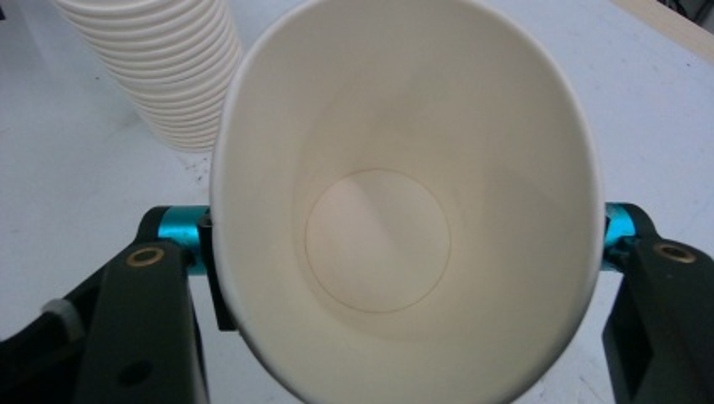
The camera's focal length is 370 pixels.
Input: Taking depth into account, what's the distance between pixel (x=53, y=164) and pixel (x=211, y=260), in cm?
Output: 22.0 centimetres
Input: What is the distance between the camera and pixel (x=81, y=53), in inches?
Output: 10.5 inches
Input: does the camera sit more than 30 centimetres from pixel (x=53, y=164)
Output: No
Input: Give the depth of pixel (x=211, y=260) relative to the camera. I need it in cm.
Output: 7.5 centimetres
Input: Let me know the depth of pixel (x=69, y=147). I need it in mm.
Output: 230 millimetres
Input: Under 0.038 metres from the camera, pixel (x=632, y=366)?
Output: No
